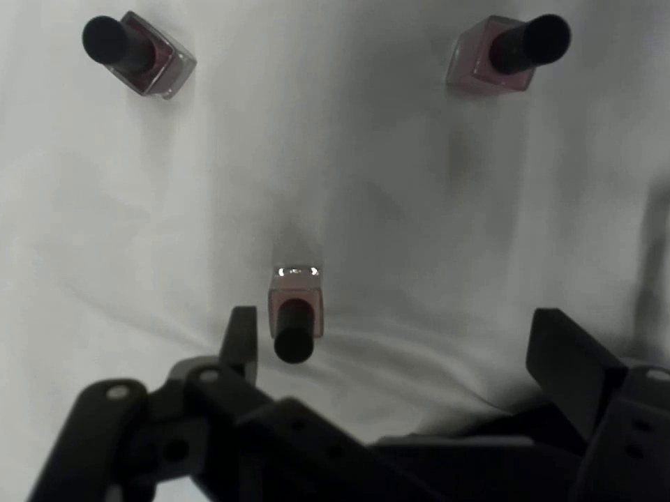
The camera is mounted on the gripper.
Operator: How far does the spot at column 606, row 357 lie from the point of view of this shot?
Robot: about 5.2 in
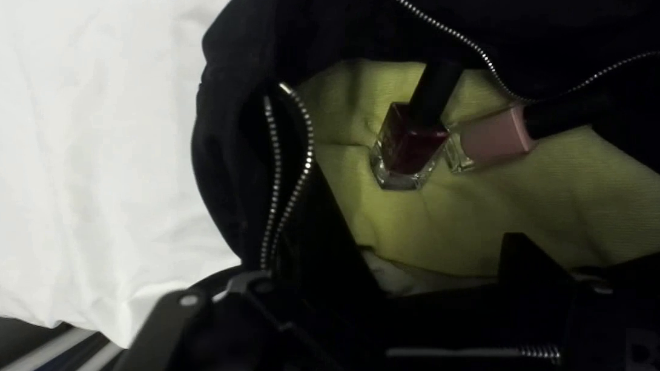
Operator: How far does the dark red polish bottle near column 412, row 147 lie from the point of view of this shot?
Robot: about 9.5 in
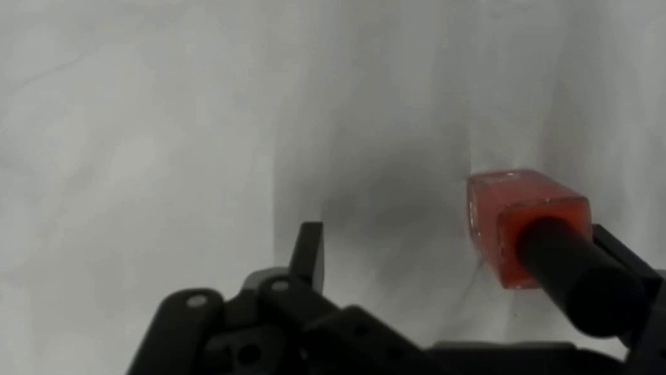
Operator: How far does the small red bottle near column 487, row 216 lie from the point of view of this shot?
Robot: about 5.7 in
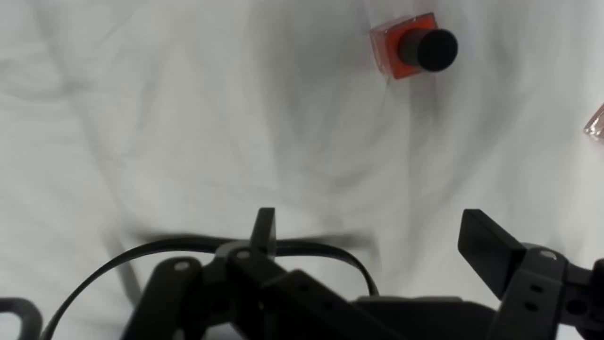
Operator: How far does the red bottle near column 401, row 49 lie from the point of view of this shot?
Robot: about 6.9 in
